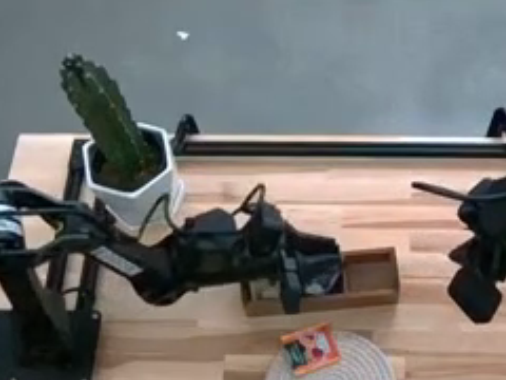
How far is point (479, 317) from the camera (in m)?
0.74
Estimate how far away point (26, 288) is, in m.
0.80
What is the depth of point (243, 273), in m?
0.93
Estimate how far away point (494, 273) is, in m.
0.76
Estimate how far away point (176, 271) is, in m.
0.91
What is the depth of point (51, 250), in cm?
72.2
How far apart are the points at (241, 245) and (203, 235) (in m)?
0.09
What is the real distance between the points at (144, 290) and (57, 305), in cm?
13.2
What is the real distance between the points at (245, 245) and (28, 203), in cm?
28.9
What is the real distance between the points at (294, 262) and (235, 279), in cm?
8.7
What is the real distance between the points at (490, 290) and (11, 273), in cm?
54.1
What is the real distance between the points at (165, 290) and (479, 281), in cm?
41.9
